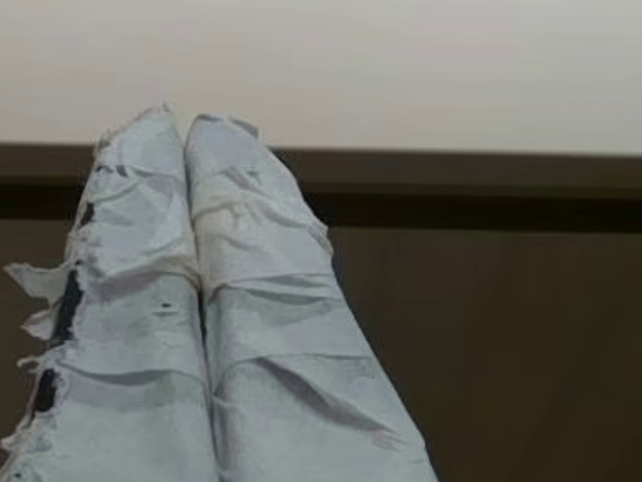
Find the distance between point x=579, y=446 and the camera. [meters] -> About 0.490 metres from the camera.
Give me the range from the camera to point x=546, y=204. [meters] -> The camera is 0.374 metres from point x=546, y=204.
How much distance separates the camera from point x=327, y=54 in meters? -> 0.352 metres from the camera.
